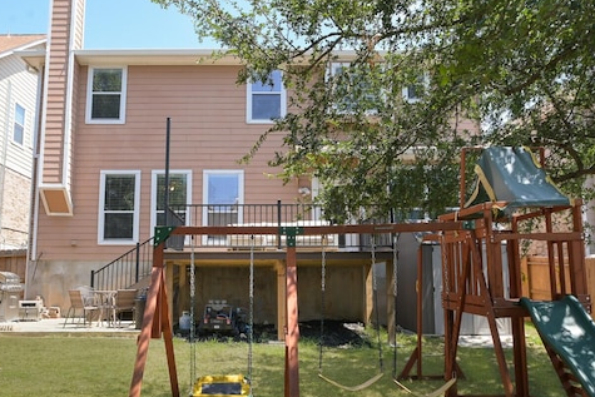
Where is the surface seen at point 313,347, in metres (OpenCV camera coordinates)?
(0.28, 2.62, 8.89)

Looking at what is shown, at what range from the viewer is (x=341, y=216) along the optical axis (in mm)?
7037

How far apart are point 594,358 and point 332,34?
469 centimetres

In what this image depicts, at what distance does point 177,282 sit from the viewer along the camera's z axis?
1177 centimetres

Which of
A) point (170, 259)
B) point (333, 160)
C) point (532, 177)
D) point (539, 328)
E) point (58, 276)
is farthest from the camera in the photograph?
point (58, 276)

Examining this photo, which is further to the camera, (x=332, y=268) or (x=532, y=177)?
(x=332, y=268)

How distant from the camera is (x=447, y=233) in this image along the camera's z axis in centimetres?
559

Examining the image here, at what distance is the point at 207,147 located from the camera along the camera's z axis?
12679 millimetres

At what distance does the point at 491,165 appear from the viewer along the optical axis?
4848 millimetres

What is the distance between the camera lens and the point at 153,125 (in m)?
12.7

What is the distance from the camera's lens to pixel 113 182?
41.0 feet

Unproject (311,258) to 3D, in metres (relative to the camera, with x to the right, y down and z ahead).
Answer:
(0.26, 1.19, 10.03)

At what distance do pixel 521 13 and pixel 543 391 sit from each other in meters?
4.33

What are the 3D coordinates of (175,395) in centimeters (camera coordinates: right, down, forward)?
(-127, 205, 516)

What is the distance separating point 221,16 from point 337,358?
17.6 feet

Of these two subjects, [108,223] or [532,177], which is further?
[108,223]

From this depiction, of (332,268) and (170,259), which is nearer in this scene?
(170,259)

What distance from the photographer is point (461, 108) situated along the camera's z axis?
7.33 meters

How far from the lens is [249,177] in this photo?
12.5 metres

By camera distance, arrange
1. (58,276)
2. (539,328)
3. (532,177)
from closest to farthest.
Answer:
(539,328), (532,177), (58,276)

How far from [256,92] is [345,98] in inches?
238

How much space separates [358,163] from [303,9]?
2.19 metres

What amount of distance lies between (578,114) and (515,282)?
361cm
